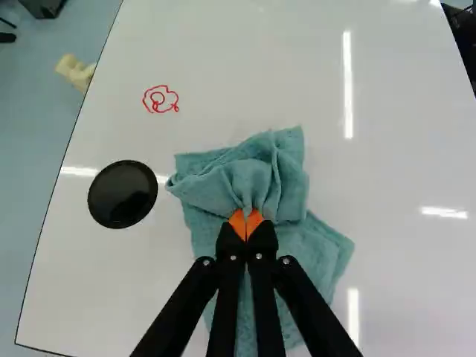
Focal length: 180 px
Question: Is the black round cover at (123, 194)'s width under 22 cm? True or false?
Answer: true

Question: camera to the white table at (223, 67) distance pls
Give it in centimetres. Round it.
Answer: approximately 27 cm

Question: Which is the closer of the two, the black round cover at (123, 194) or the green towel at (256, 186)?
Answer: the green towel

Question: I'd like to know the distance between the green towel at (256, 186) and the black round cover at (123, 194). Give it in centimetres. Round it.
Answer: approximately 18 cm

